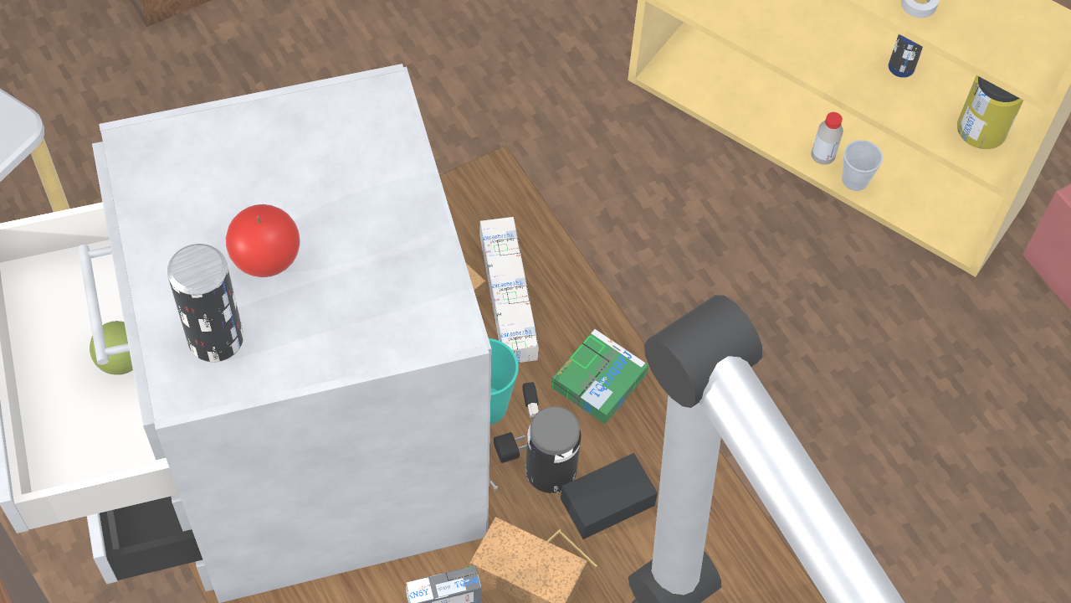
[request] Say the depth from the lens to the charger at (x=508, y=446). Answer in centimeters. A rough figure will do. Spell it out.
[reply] two hundred six centimetres
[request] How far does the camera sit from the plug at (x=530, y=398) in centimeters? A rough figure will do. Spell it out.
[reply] two hundred eleven centimetres
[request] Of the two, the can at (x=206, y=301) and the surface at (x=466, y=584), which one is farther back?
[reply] the surface at (x=466, y=584)
